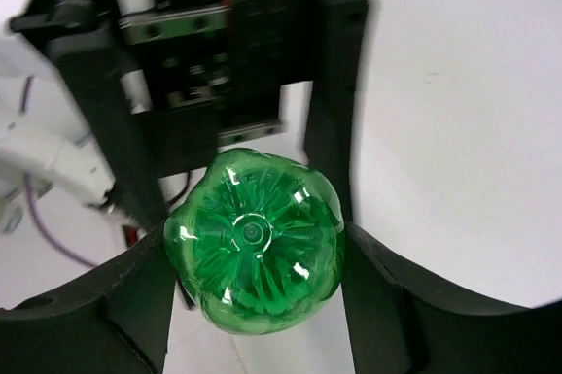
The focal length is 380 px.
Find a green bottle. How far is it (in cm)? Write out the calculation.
Location: (254, 239)
Edges: (204, 314), (316, 172)
Span in pixels = √((316 − 204)² + (314 − 172)²) = 181 px
Actual span ≈ 6.0 cm
Distance from the camera = focal length × actual span / span in pixels = 380 × 6.0 / 181 = 12.6 cm
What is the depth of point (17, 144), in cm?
44.3
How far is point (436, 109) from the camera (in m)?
0.576
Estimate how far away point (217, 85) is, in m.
0.184
